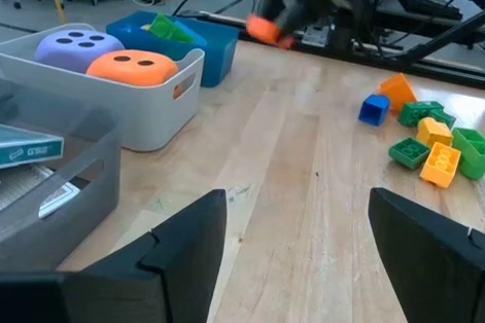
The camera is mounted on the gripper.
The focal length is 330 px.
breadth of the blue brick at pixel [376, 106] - 0.037 m
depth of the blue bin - 0.496 m
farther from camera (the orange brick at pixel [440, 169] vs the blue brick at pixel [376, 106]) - the blue brick
